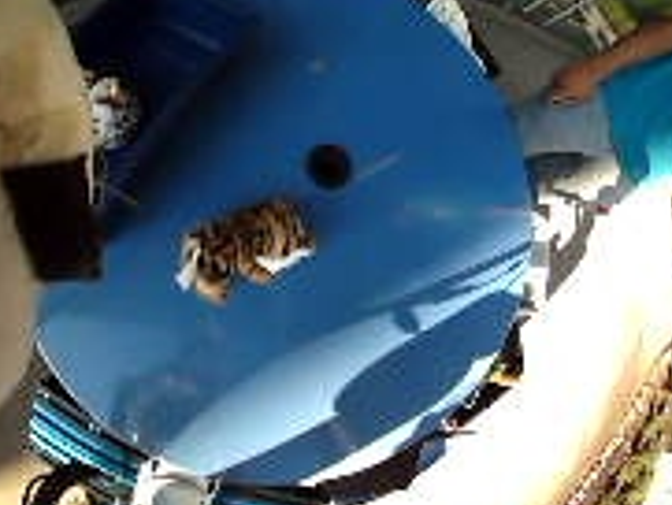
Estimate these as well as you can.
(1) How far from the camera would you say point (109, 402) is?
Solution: 302 mm
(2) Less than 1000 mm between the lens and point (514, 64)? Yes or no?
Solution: no
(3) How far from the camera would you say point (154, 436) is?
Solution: 320 mm
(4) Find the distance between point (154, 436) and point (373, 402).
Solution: 359 mm
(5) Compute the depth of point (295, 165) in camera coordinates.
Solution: 412 mm
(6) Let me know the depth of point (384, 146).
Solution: 466 mm
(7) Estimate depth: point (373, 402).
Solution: 442 mm
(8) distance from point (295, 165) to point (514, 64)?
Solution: 2378 mm
